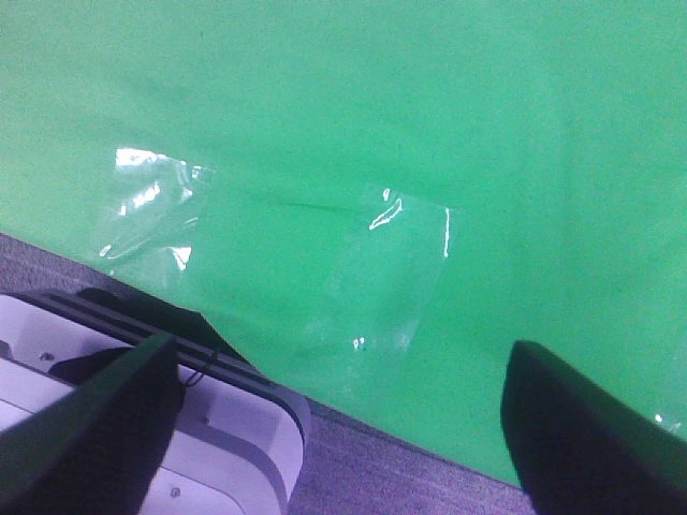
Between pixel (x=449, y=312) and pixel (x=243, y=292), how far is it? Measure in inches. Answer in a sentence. Pixel (x=243, y=292) and pixel (x=449, y=312) are 4.9 inches apart.
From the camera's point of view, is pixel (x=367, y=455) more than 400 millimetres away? yes
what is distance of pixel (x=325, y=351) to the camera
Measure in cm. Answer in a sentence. In camera coordinates, pixel (x=325, y=351) has a depth of 32.0 centimetres.
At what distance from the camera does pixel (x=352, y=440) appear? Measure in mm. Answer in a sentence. Pixel (x=352, y=440) has a depth from the camera of 1066 millimetres.
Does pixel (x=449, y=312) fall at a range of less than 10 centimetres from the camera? no
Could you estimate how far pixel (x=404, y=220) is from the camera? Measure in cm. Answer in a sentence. From the lens, pixel (x=404, y=220) is about 31.6 centimetres away.
